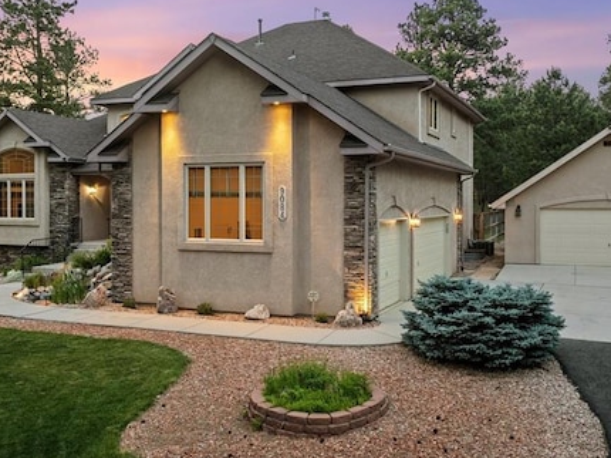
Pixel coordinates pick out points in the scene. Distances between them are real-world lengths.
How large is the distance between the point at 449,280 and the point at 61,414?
582 cm

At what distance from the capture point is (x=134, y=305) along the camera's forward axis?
488 inches

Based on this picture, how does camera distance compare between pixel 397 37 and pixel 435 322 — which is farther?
pixel 397 37

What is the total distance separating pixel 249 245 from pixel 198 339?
2.39 meters

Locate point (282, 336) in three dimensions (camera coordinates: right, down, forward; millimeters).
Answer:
(-401, 1866, 9678)

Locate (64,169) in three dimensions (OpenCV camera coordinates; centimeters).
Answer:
(-903, -223, 2098)

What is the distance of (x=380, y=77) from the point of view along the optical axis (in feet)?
48.7

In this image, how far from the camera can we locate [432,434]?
18.5ft

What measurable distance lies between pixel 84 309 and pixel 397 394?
823 cm

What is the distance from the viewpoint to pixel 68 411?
6.67m

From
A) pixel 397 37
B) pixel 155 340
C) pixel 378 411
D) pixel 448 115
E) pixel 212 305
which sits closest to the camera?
pixel 378 411

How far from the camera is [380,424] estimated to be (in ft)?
19.3

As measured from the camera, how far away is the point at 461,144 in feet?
67.4

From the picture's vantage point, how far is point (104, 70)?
37.7 metres

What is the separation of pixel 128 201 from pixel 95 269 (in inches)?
118

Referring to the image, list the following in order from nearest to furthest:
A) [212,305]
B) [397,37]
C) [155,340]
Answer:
1. [155,340]
2. [212,305]
3. [397,37]

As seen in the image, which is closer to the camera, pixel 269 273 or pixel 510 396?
pixel 510 396

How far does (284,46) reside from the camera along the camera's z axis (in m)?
18.1

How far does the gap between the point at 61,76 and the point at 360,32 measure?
75.3ft

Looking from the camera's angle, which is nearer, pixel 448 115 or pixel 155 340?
pixel 155 340

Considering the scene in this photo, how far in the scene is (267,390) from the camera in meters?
6.36

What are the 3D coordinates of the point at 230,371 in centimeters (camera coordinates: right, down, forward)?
(-104, 199, 780)

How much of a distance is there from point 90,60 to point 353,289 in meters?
32.6
